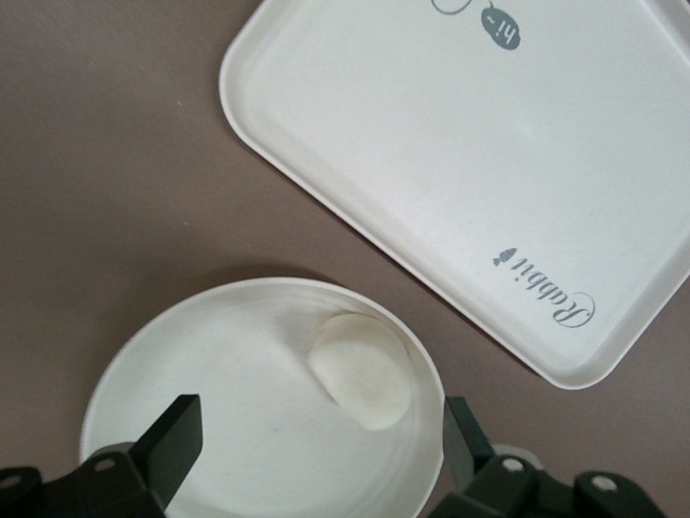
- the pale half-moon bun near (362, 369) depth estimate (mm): 217
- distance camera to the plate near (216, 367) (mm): 235
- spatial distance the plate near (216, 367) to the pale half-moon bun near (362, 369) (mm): 84
